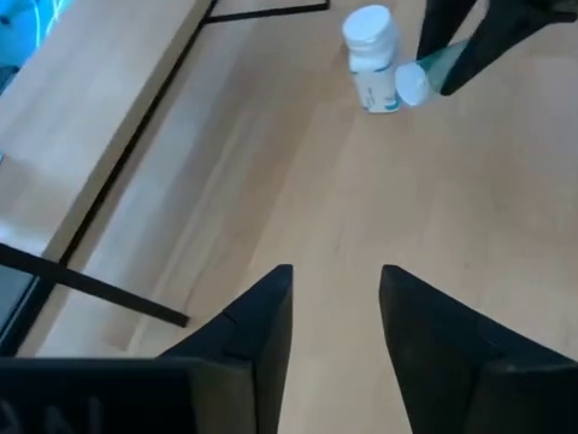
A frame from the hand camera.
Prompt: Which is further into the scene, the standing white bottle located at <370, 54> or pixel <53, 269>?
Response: That would be the standing white bottle located at <370, 54>.

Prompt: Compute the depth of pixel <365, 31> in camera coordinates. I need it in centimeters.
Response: The depth is 30.6 centimeters.

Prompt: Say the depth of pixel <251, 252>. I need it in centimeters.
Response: Maybe 36.1 centimeters.

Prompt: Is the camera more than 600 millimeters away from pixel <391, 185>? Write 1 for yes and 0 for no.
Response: 0

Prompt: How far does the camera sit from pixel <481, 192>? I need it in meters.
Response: Estimated at 0.296 meters.

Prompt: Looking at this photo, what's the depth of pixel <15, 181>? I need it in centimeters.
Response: About 29.5 centimeters.

